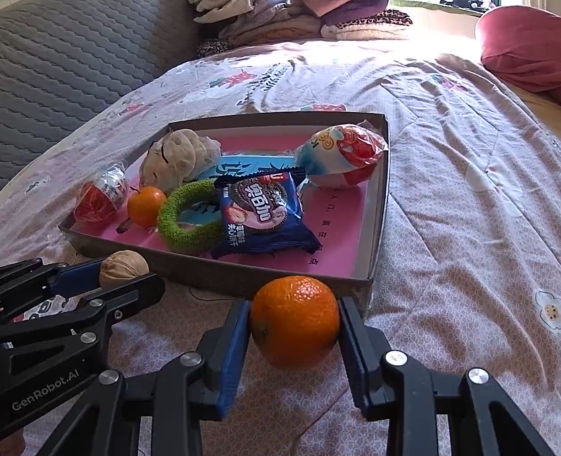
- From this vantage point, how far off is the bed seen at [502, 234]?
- 15.9 cm.
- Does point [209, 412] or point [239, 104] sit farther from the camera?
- Point [239, 104].
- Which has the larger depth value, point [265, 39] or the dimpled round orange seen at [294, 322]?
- Point [265, 39].
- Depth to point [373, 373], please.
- 6.8 cm.
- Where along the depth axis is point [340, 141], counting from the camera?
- 19.8 cm.
